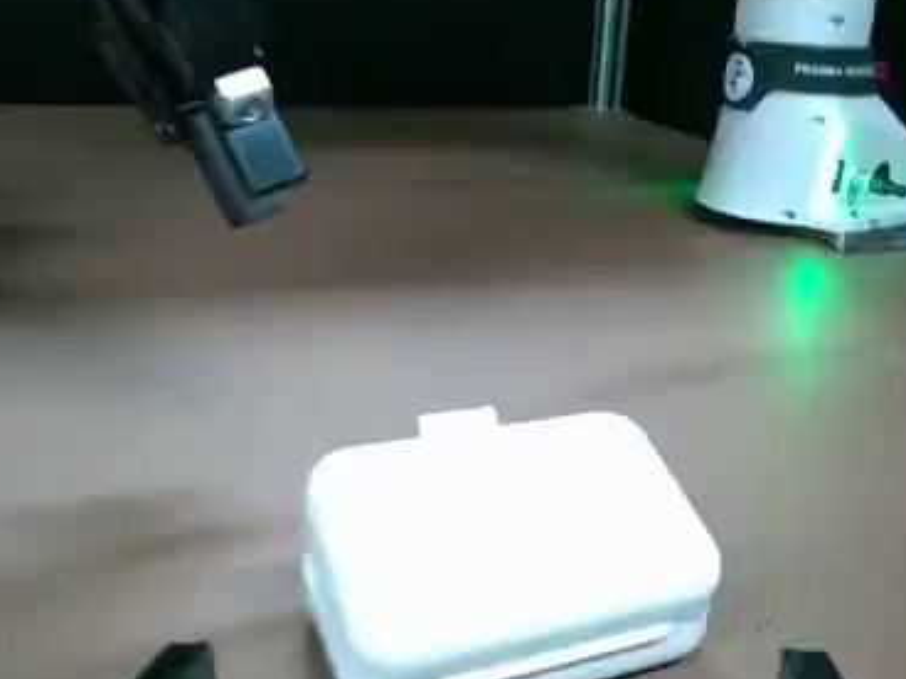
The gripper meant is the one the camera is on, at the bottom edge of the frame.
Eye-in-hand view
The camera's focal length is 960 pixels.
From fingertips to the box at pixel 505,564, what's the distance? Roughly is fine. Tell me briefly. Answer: The fingertips are 9 centimeters from the box at pixel 505,564.
